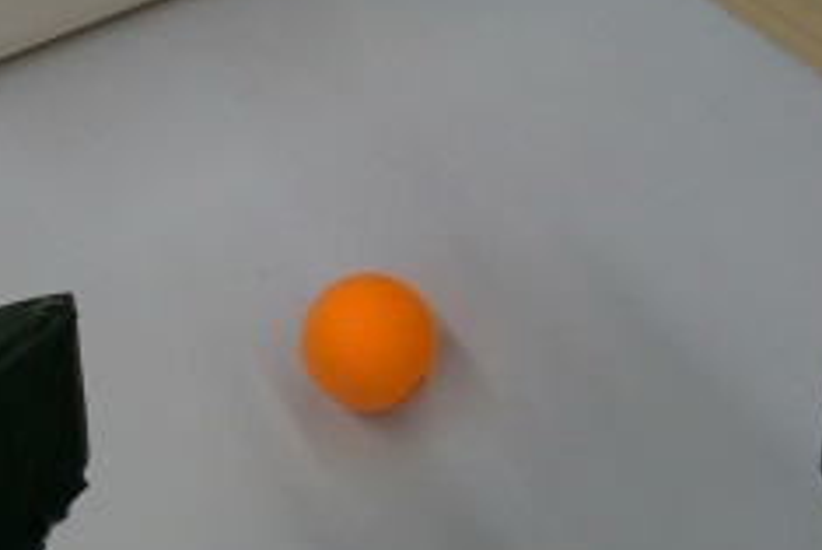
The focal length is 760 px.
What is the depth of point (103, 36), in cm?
32.8
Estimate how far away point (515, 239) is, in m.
0.270
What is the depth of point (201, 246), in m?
0.267
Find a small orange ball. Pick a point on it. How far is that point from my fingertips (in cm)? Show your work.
Where the fingertips would meet: at (436, 307), depth ≈ 11.2 cm
Small orange ball: at (369, 334), depth ≈ 20.7 cm
Forward = object depth - fingertip depth = 20.7 - 11.2 = 9.5 cm
Right of the fingertips ≈ -1.1 cm
Down from the fingertips ≈ 1.3 cm
Distance = sqrt(forward^2 + right^2 + down^2) = sqrt(9.5^2 + (-1.1)^2 + 1.3^2) = 9.7 cm
